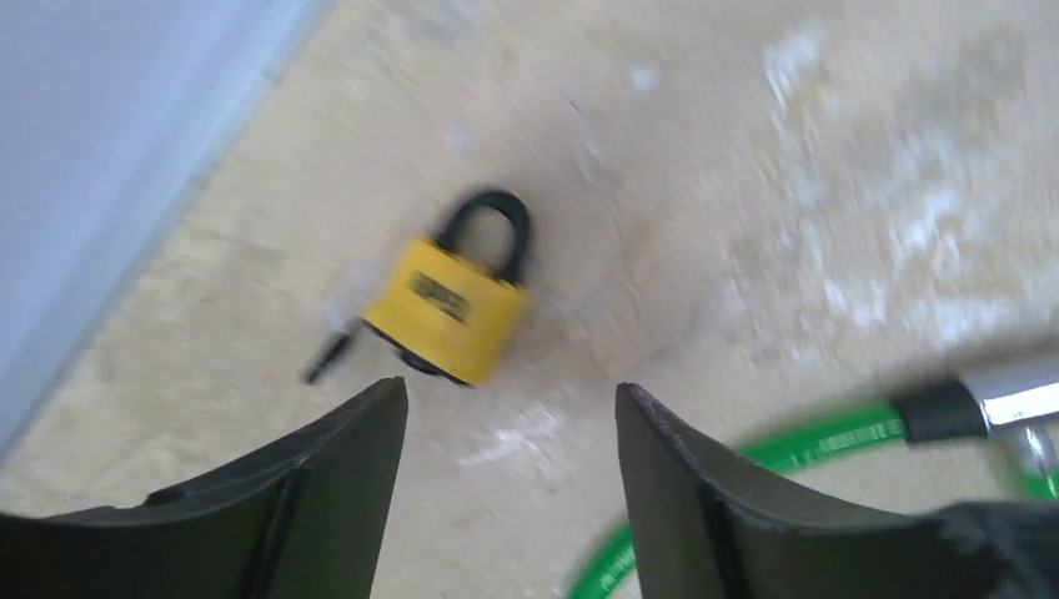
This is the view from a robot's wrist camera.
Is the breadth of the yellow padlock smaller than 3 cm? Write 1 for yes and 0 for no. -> 0
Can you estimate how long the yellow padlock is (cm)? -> 6.8 cm.
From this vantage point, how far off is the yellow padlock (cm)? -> 17.9 cm.
